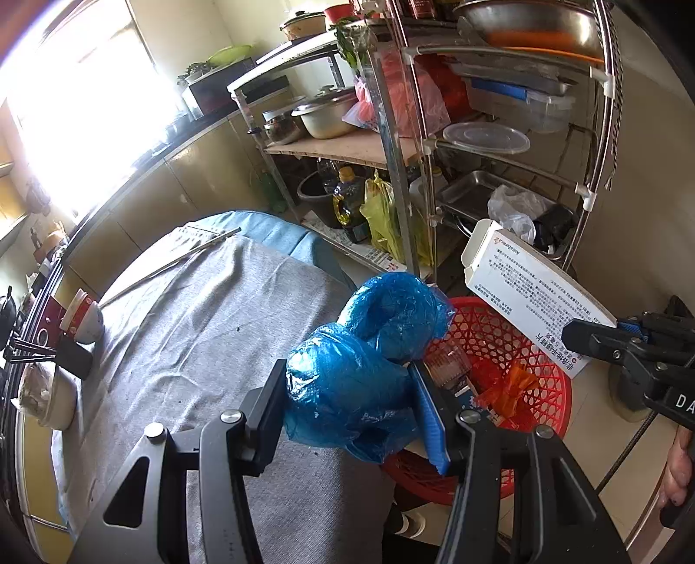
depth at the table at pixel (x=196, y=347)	12.4 in
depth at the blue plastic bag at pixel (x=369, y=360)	4.1 in
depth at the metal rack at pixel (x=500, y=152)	13.3 in
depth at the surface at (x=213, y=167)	49.9 in
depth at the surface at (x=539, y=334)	5.4 in
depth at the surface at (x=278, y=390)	3.7 in
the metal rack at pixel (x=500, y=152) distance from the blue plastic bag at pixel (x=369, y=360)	16.9 in
